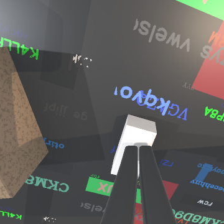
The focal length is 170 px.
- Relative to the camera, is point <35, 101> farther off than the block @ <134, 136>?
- Yep
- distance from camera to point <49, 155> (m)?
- Around 0.181 m
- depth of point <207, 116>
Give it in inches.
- Around 5.5 in
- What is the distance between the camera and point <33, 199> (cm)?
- Around 21.0 cm
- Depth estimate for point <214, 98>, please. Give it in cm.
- Around 13.3 cm
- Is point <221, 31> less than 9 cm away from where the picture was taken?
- Nope
